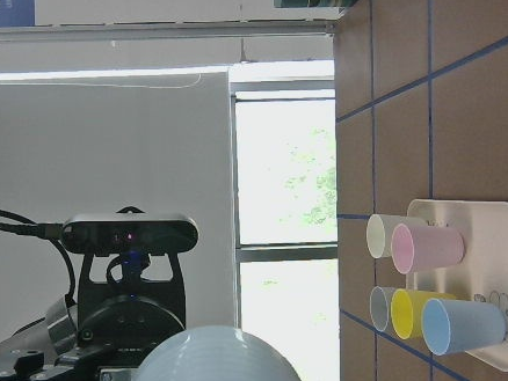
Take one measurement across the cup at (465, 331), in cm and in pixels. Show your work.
Physical size ≈ 6.3 cm
Opposite edges: (465, 301), (465, 350)
Size in the image = 350 − 301 = 49 px
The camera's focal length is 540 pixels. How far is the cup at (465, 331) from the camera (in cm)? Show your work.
Depth = focal length × physical size ÷ size in the image = 540 × 6.3 ÷ 49 = 69.4 cm
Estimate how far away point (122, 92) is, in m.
2.321
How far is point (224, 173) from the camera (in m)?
2.374
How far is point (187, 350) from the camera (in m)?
0.173
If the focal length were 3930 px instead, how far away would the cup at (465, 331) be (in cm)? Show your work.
Depth = focal length × physical size ÷ size in the image = 3930 × 6.3 ÷ 49 = 505.3 cm
